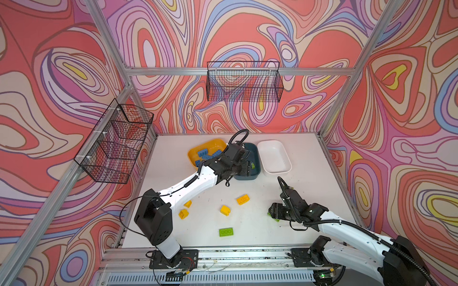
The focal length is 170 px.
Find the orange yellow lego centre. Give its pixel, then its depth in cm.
(241, 200), 91.6 cm
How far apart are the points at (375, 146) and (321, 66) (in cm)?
49.1
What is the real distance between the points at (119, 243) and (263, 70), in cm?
109.6
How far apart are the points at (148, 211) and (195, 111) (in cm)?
79.9
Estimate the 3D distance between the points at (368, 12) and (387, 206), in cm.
84.7
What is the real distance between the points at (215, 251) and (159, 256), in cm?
23.7
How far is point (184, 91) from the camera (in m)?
1.047
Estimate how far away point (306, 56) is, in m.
0.903
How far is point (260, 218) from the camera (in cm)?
86.4
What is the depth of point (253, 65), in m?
0.944
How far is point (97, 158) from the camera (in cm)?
70.2
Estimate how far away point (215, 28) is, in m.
0.813
